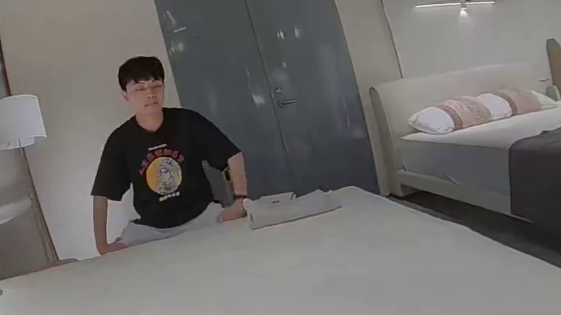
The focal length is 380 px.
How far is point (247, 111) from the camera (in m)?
2.94
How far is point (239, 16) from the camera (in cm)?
278.8
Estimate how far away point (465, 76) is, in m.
2.84
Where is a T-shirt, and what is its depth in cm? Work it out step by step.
Position in the image: (160, 163)
Edges: (109, 136), (211, 190)
Size in pixels = √((211 - 109)² + (190 - 136)²) = 115 px
Real size ≈ 52.2 cm
Distance = focal length · real size / size in pixels = 380 · 52.2 / 115 = 172.5 cm
